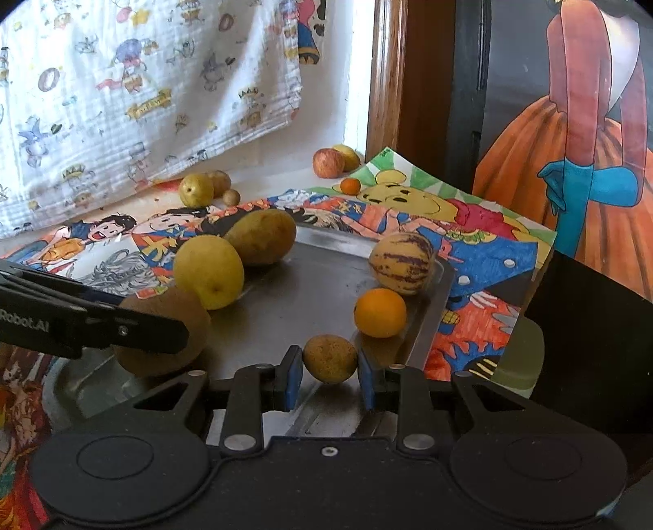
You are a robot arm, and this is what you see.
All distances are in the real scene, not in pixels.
- how far between pixel (503,107) and pixel (252,163)
- 22.6 in
- Find the distance between pixel (252,163) and the camera.
- 20.8 in
- Is pixel (512,297) farther from the camera than pixel (453,370), or is it the other way around?
- pixel (512,297)
- Is pixel (503,107) less than 9 in out from the lens? Reply YES or NO.
- NO
- How far is pixel (340,107) from me, looking through this camera?
- 23.6 in
- What's the depth of pixel (510,368) in this frame?
- 20.1 in
- What's the distance to pixel (376,147) from the camera position?
- 23.5 in
